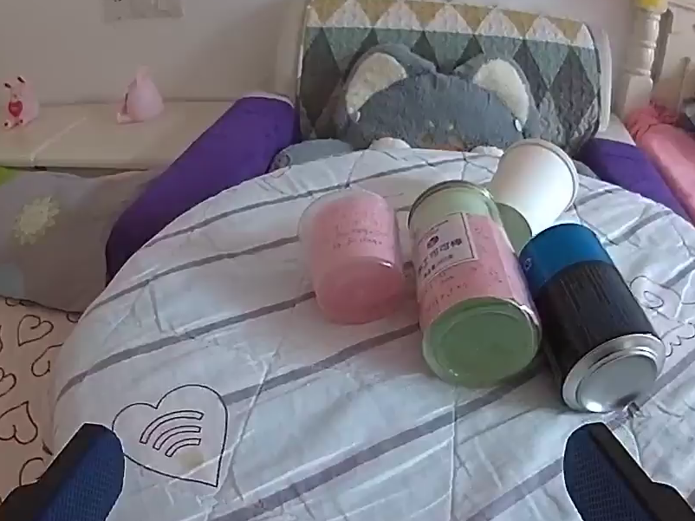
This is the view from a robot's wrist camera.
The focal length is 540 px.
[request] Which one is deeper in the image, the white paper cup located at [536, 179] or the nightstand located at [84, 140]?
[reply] nightstand
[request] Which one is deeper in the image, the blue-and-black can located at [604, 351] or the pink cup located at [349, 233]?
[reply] pink cup
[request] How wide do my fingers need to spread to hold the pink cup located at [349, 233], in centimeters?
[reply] 5.7
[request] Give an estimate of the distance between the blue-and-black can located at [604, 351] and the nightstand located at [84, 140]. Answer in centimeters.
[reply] 133.8
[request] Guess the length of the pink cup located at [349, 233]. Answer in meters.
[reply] 0.087
